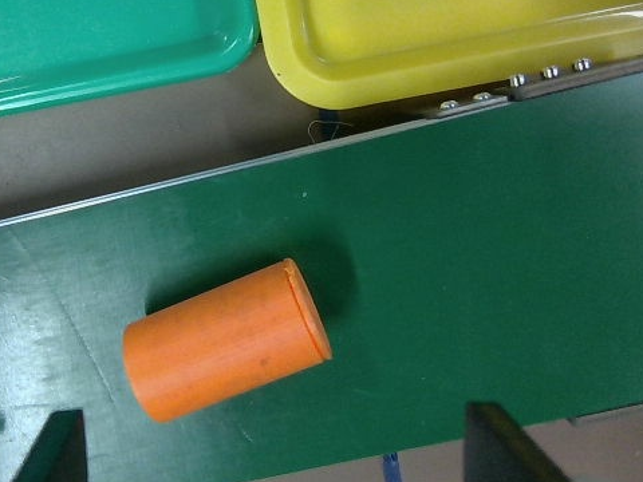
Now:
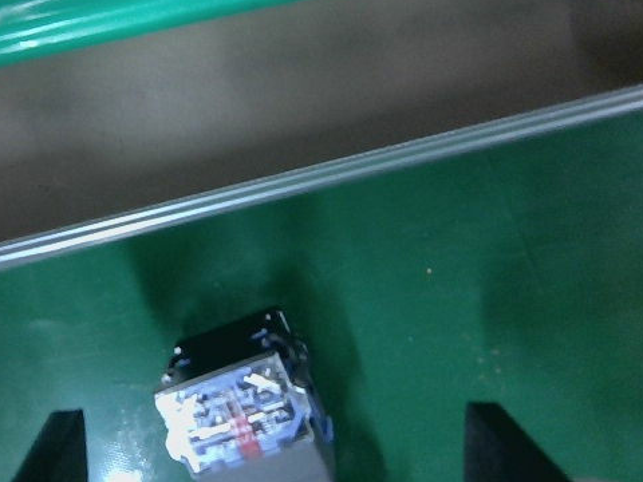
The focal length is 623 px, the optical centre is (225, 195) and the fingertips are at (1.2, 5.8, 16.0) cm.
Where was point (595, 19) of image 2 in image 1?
[237, 119]
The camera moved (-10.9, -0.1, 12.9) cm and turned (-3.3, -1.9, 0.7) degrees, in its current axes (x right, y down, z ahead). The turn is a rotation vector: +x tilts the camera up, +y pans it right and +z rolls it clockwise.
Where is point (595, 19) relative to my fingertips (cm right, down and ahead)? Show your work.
Match in image 1: (237, 119)
Lens distortion: small
With the camera's turn undone = (237, 119) rotated by (3.3, 1.9, -0.7) degrees = (257, 82)
Shift in x = 257 - 595 = -338 px
Pixels from centre = 257 - 225 = 32 px
Depth = (focal length * move right - pixels from centre * move ahead) / shift = (623 * (-10.9) - 32 * 12.9) / (-338) = (-6790.7 - 412.8) / (-338) = -7203.5 / (-338) = 21.3 cm
Right of the camera = (x - centre x) * depth / focal length = (595 - 225) * 21.3 / 623 = 12.7 cm
Down from the camera = (y - centre y) * depth / focal length = (19 - 195) * 21.3 / 623 = -6.0 cm
Offset = (right, down, depth) - fingertips = (12.7, -6.0, 21.3) - (1.2, 5.8, 16.0) = (11.5, -11.8, 5.3) cm
Is that point where the fingertips would close? no
